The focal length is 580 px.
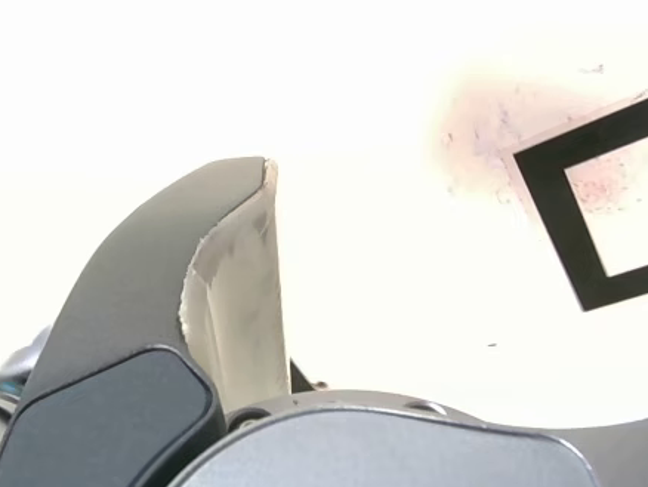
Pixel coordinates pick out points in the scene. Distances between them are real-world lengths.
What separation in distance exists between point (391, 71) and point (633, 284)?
17.2cm

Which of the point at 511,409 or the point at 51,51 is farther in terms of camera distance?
the point at 511,409

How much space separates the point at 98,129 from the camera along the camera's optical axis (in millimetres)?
300

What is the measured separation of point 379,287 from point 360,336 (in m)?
0.040

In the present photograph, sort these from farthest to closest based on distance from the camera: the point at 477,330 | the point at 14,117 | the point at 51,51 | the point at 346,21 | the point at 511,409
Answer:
the point at 511,409
the point at 477,330
the point at 14,117
the point at 51,51
the point at 346,21

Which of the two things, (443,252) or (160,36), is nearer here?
(160,36)

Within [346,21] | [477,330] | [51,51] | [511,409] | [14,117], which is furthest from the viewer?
[511,409]

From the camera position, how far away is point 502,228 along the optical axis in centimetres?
30.7

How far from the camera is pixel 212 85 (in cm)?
27.9

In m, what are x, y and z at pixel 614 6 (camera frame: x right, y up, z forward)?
(0.119, 0.098, 0.244)

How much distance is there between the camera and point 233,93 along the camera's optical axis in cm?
28.1

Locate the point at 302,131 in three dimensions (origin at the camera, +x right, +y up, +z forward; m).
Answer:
(-0.011, 0.057, 0.288)

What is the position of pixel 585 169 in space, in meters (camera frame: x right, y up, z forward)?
(0.124, 0.036, 0.285)

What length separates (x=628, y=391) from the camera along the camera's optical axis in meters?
0.360

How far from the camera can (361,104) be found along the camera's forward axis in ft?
0.910

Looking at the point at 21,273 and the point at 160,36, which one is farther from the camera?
the point at 21,273

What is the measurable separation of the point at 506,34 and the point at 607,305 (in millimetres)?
161

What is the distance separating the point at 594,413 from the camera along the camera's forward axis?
0.373 m

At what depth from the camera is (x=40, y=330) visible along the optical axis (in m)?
0.391

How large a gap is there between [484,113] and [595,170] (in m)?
0.061

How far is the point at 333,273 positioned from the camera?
335mm

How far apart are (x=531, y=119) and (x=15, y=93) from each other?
0.263 m

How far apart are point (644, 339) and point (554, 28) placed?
0.186 m
